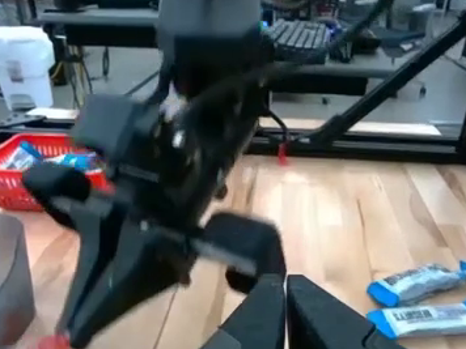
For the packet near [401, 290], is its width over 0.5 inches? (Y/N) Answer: Y
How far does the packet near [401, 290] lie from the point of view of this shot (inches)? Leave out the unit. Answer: 14.1
